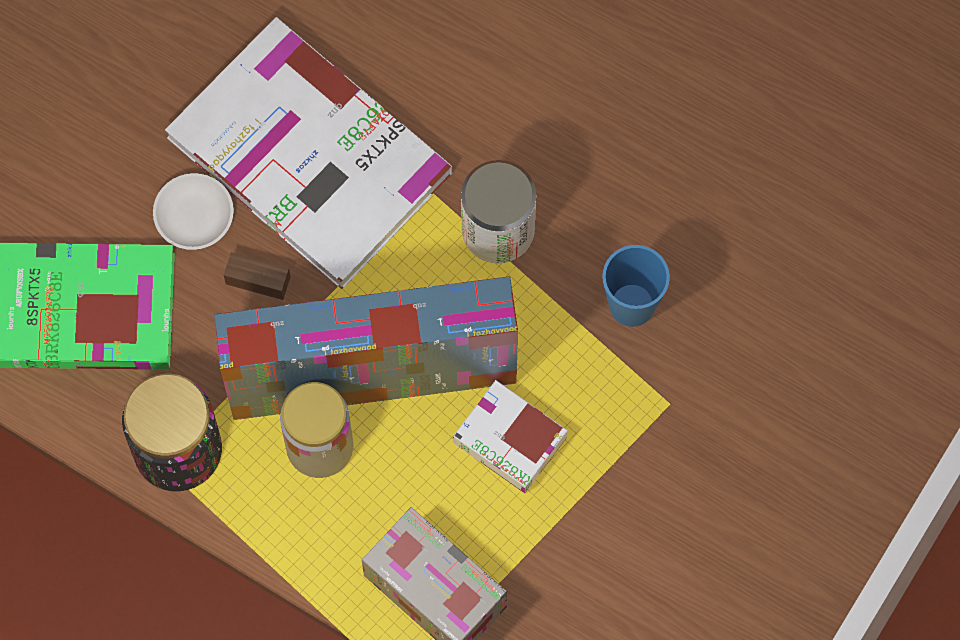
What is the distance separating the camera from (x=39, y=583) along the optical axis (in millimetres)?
4113

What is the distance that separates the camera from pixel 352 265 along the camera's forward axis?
11.182 ft

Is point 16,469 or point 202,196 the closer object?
point 202,196

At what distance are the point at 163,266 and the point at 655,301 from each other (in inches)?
19.55

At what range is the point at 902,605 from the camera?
410.4cm

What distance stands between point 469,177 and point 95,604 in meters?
1.007

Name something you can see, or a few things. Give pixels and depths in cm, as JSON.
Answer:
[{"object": "box", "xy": [510, 436], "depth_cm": 335.2}, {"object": "cup", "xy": [635, 283], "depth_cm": 342.3}]

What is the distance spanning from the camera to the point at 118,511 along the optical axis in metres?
4.139

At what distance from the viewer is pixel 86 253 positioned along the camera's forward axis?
11.199 ft

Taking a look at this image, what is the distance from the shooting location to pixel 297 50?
136.86 inches

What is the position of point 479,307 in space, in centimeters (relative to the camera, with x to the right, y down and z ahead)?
(0.0, -1.2, 323.1)

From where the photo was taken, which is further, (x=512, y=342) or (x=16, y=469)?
(x=16, y=469)

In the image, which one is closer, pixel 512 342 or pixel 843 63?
pixel 512 342

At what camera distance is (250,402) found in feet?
10.938

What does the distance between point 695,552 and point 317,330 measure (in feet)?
1.458

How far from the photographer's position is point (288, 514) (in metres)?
3.359

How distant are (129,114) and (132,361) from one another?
0.894 ft

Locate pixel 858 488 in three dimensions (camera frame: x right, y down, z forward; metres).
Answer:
(0.375, 0.167, 3.369)
